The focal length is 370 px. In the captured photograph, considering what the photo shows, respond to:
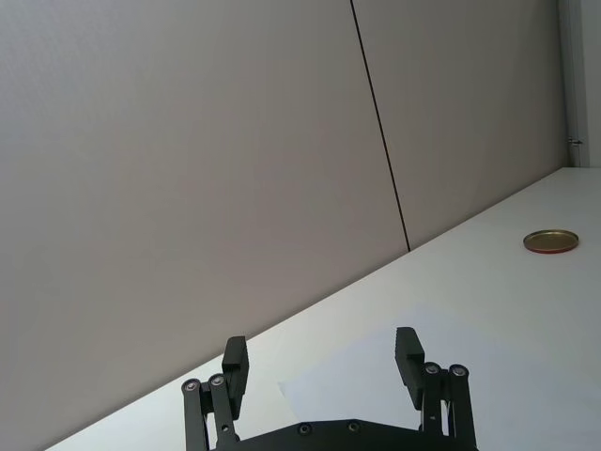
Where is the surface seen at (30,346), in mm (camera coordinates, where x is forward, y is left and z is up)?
(372, 276, -128)

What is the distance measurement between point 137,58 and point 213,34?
0.091 m

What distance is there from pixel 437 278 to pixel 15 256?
485 millimetres

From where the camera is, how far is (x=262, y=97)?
457 millimetres

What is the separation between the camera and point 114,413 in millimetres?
405

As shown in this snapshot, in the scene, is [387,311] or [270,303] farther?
[270,303]

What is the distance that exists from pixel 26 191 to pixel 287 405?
0.327 m

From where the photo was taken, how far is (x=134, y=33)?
0.384 metres

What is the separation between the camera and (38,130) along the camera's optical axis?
14.00 inches

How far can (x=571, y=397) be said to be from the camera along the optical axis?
28.2 cm

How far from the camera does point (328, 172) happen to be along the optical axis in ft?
1.685

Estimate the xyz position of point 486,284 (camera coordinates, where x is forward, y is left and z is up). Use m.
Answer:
(0.457, -0.229, -0.080)

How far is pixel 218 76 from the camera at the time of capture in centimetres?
42.9

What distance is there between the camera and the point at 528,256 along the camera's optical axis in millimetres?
490

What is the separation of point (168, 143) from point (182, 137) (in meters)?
0.017

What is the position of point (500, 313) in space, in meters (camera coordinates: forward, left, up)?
(0.399, -0.215, -0.101)

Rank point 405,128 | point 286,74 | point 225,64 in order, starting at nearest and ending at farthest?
point 225,64 < point 286,74 < point 405,128

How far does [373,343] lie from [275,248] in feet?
0.563

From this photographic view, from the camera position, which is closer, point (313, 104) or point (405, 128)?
point (313, 104)

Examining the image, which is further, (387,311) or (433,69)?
(433,69)

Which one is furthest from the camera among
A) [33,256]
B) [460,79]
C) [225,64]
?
[460,79]

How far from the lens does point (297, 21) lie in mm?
468

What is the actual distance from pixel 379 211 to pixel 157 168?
322mm
